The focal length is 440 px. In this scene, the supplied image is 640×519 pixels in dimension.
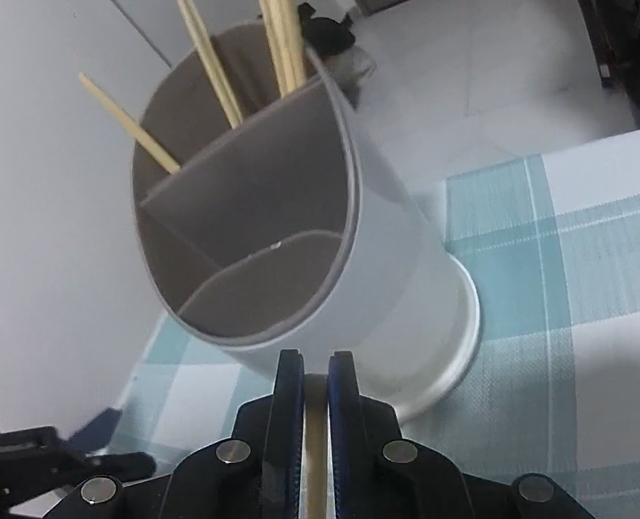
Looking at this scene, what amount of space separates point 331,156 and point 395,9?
2404 mm

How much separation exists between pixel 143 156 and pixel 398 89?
140.1cm

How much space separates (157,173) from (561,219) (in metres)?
0.221

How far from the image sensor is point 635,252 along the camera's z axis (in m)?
0.184

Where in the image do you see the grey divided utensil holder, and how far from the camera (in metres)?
(305, 254), 0.152 metres

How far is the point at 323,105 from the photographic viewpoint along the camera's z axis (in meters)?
0.155

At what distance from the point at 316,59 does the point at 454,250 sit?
0.157m

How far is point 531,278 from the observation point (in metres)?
0.218

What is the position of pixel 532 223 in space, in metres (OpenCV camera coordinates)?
(0.126, -0.021, 0.239)

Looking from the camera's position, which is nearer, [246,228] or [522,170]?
[246,228]

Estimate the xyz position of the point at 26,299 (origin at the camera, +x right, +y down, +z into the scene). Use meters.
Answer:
(-0.671, 0.095, 0.845)

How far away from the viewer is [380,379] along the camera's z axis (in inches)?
7.19

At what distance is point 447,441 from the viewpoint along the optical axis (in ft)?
0.623

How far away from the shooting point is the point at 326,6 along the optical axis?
2.149 meters

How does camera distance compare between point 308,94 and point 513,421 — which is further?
point 513,421

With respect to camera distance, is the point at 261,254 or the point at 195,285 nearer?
the point at 261,254

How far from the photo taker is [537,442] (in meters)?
0.163

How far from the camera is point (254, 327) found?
16.2cm
